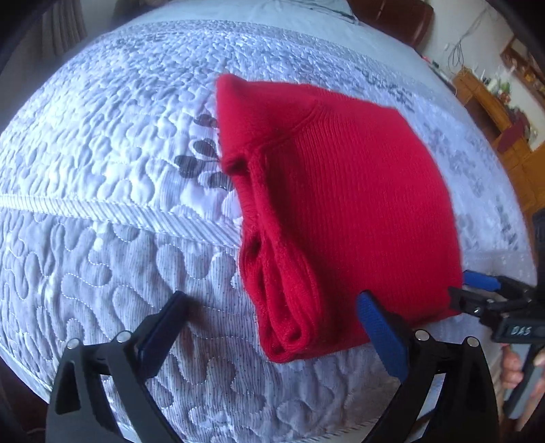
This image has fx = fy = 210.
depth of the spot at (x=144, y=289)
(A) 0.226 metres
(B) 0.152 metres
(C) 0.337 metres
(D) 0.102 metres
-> D
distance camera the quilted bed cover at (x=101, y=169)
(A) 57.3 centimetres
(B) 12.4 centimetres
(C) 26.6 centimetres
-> B
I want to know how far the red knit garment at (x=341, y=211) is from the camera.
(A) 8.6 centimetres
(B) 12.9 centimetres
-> B
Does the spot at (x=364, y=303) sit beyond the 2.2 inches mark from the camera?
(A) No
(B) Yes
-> B
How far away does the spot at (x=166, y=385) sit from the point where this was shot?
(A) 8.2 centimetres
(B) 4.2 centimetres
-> A
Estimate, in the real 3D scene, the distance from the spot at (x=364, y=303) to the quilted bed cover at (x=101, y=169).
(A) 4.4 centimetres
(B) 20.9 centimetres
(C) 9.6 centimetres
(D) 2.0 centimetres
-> B
